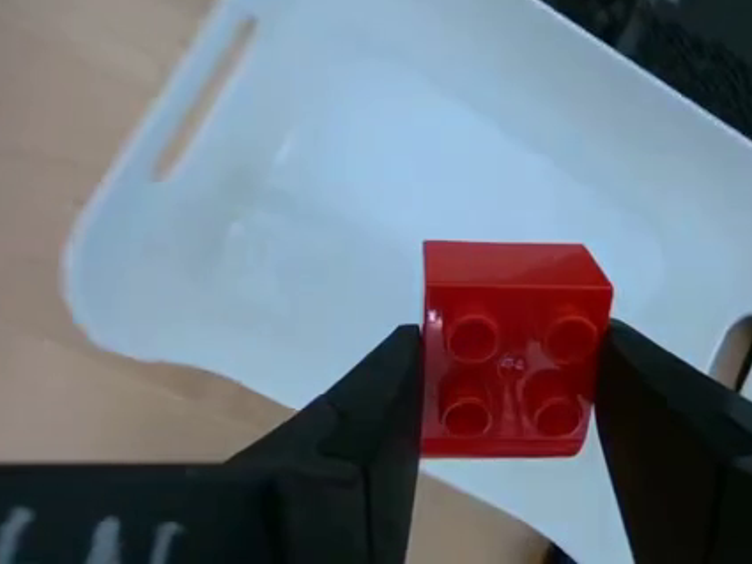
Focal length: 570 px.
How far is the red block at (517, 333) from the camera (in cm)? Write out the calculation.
Real size ≈ 3.8 cm
Edge pixels: (517, 244), (517, 455)
Size in the image = 455 - 244 = 211 px
Depth = focal length × real size / size in the image = 570 × 3.8 / 211 = 10.3 cm
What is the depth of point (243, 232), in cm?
21.3
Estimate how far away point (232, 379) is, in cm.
21.1
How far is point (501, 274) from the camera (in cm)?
9.8
